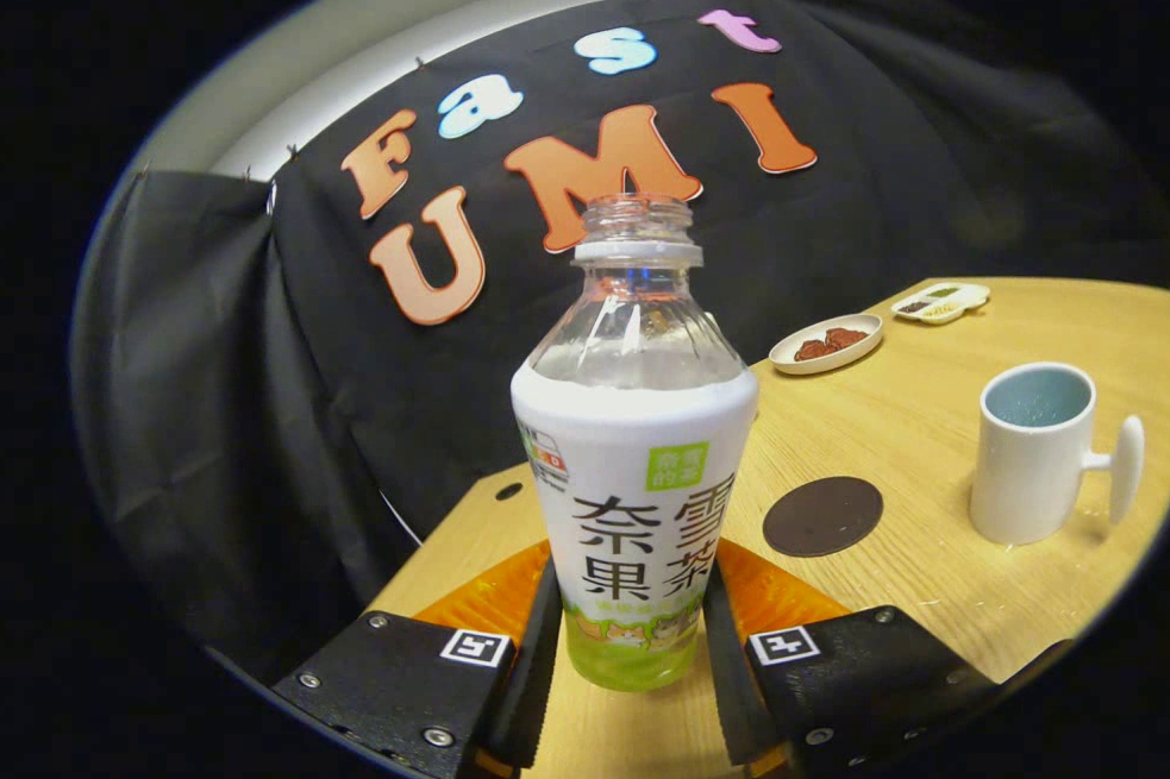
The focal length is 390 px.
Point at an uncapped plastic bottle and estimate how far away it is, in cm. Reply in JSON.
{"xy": [633, 470], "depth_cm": 7.4}
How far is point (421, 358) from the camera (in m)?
0.76
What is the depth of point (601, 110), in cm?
64.3
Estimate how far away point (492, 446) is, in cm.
80.2
